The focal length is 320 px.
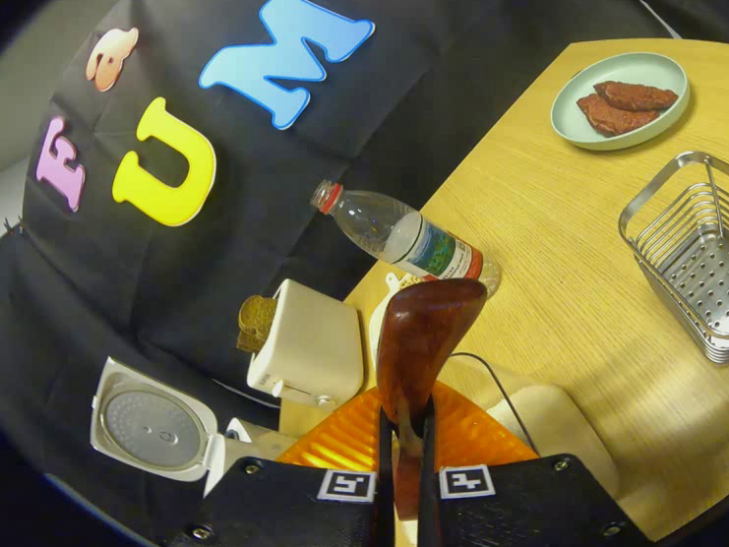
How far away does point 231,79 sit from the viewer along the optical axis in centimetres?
56.9

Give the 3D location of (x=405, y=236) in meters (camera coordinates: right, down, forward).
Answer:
(0.038, -0.039, 0.292)

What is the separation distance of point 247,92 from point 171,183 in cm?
33.7

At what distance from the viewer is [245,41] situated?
51.3 centimetres

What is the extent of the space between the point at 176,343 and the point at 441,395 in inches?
44.33

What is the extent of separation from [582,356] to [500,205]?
28.6 centimetres

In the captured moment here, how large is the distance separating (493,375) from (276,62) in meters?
0.778

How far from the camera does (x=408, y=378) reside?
0.098 metres

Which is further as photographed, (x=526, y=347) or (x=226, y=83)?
(x=226, y=83)

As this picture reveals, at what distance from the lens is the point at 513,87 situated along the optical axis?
534 mm

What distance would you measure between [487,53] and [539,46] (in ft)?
0.450

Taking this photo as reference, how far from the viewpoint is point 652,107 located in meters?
0.181

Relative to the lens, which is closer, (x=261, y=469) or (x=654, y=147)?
(x=261, y=469)

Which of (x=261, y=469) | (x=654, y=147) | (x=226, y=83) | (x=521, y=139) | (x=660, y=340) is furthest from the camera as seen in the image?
(x=226, y=83)

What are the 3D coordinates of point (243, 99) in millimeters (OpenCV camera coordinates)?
(-301, -448, 601)

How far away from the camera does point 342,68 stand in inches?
21.82

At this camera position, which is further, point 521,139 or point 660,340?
point 521,139

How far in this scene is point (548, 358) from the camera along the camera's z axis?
23.9 centimetres

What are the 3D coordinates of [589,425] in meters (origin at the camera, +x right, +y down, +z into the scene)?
(0.158, 0.133, 0.163)

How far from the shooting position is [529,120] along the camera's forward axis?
0.440m

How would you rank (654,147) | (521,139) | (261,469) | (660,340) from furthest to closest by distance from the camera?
1. (521,139)
2. (654,147)
3. (660,340)
4. (261,469)

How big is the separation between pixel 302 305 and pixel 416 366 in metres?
0.424

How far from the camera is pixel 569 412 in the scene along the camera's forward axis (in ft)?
0.595
